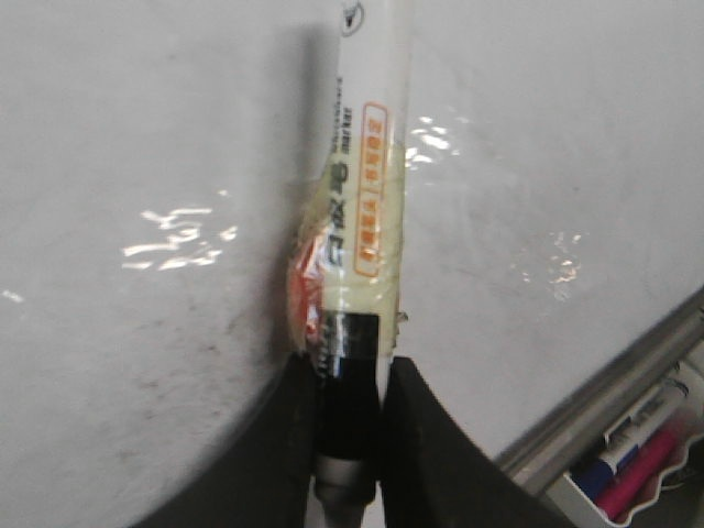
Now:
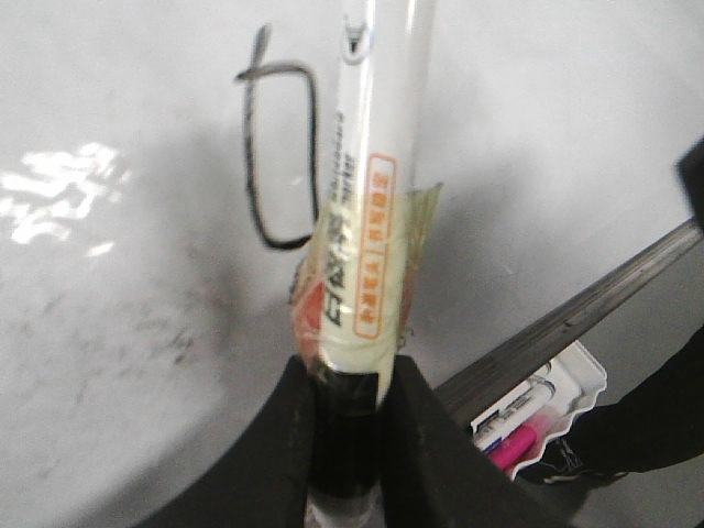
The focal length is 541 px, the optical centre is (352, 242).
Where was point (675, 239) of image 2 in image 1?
out of view
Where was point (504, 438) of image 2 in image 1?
[641, 445]
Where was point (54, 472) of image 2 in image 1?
hidden
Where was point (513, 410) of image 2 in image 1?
[645, 416]
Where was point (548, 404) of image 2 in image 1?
[682, 407]
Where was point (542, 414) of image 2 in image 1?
[678, 418]
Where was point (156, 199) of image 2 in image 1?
hidden
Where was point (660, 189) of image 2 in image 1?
out of view
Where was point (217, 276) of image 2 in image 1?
hidden
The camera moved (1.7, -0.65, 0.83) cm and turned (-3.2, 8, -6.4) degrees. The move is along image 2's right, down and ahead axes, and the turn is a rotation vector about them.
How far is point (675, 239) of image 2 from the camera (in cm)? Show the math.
Match in image 1: out of view, so can't triangulate
Estimated depth ≈ 36.3 cm
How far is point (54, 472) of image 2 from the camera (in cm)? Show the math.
Match in image 1: hidden, so can't triangulate
Estimated depth ≈ 11.7 cm
